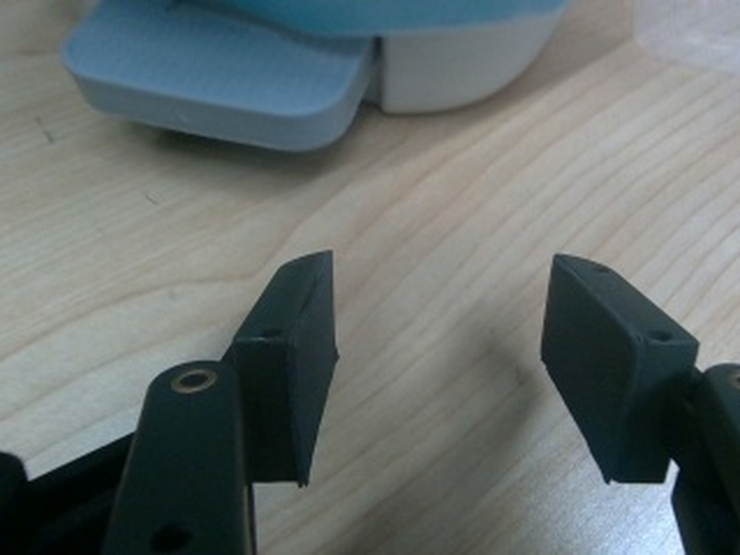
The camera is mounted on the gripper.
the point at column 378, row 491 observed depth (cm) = 10.0
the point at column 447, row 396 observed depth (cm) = 10.9
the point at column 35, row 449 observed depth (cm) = 10.5
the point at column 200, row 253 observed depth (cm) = 12.7
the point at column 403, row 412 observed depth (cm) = 10.8
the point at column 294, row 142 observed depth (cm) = 11.3
